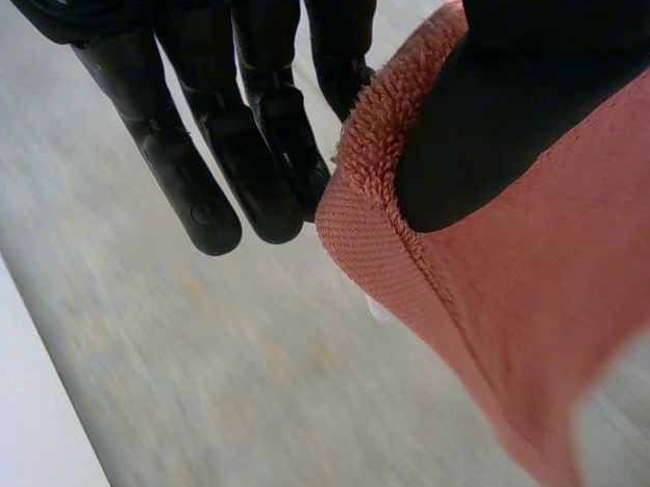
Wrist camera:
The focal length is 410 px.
| the surface at x=160, y=227 to the surface at x=292, y=250 straight line | 0.209 m. |
| lens-to-surface at x=614, y=441 distance | 0.486 m. |
| Euclidean distance the surface at x=119, y=167 to the surface at x=196, y=421 | 0.416 m. |
| depth reading for the surface at x=196, y=421 | 0.540 m. |
| the surface at x=119, y=167 distance from viewpoint | 0.662 m. |
| viewer distance to the surface at x=90, y=251 | 0.625 m. |
